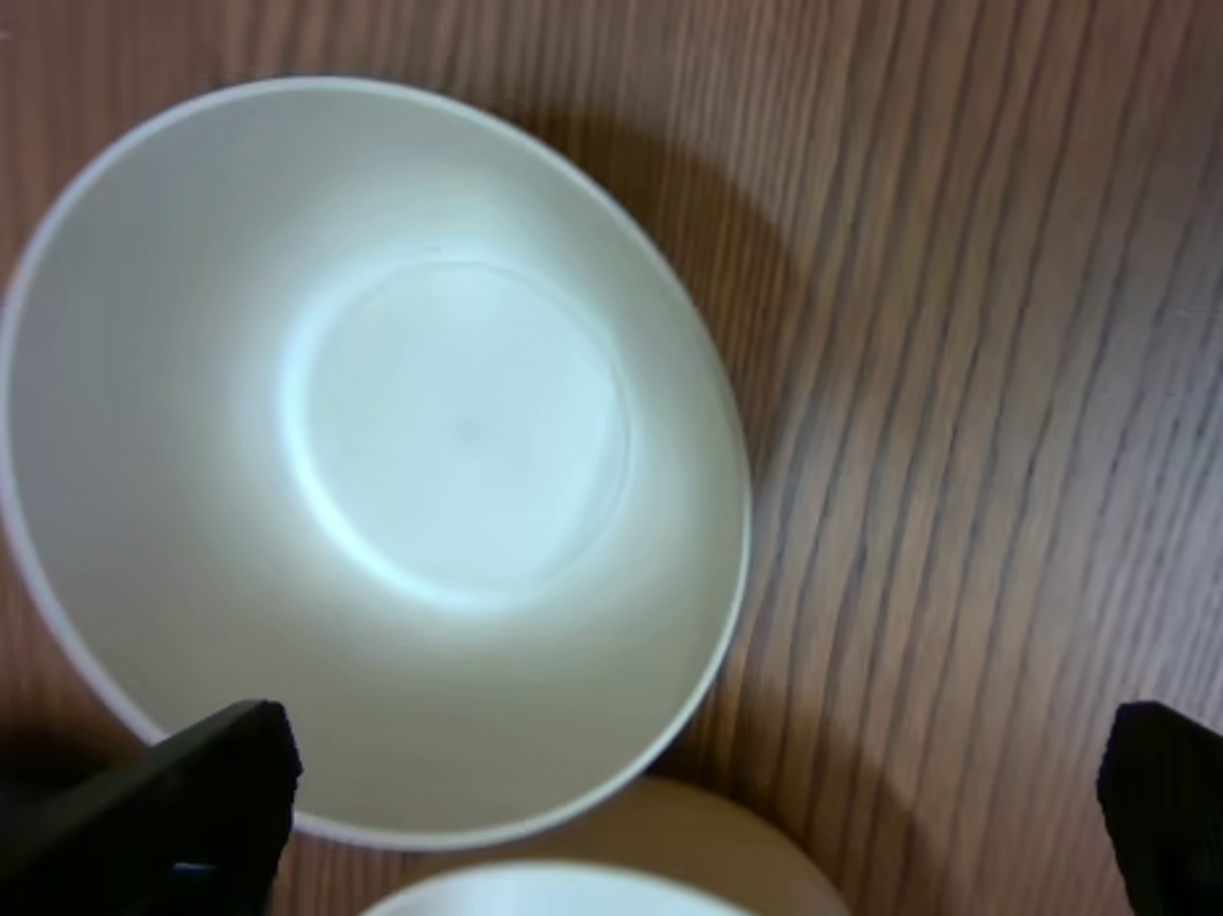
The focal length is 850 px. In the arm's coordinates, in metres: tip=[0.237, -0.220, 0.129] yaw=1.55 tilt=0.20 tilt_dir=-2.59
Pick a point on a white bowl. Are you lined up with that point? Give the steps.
White bowl: at (366, 458)
Spot straight below the gripper: (741, 463)
Offset right in the image ~ -0.108 m
Offset up in the image ~ -0.009 m
Image right, in the arm's axes = (cos(yaw), sin(yaw)) = (cos(1.55), sin(1.55)) = (0.021, 1.000)
Image up, in the arm's axes = (-sin(yaw), cos(yaw)) = (-1.000, 0.021)
Move = offset right * image right + offset up * image up = -0.108 * (0.021, 1.000) + (-0.009) * (-1.000, 0.021) = (0.007, -0.108) m
Target = tip + move = (0.237, -0.220) + (0.007, -0.108) = (0.244, -0.328) m
Distance to move = sqrt(0.007**2 + (-0.108)**2) = 0.108 m
Lined up (within 0.02 m)? 0.108 >= 0.02, so no
